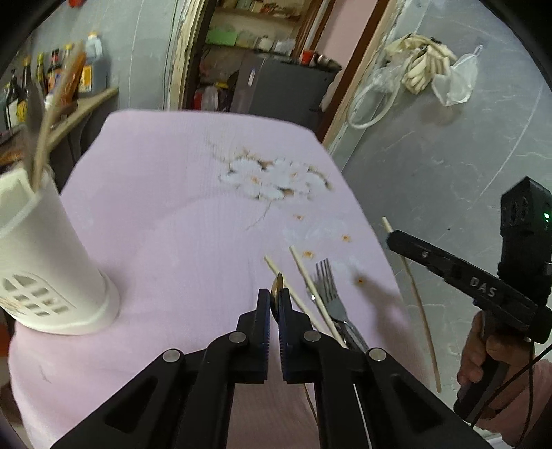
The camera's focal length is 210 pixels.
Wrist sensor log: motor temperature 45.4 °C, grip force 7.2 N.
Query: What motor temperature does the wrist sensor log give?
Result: The motor temperature is 45.4 °C.
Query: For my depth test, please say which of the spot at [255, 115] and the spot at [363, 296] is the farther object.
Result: the spot at [255, 115]
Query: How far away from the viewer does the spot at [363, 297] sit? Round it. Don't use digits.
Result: nine inches
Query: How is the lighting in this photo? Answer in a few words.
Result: Soft, fairly even indoor light
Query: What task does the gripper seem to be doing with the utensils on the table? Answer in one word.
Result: Grasping
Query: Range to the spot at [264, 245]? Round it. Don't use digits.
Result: nine inches
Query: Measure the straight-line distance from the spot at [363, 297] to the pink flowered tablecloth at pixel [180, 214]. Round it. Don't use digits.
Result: nine inches
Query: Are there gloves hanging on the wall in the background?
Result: Yes, a pair of pale gloves is hanging on the wall.
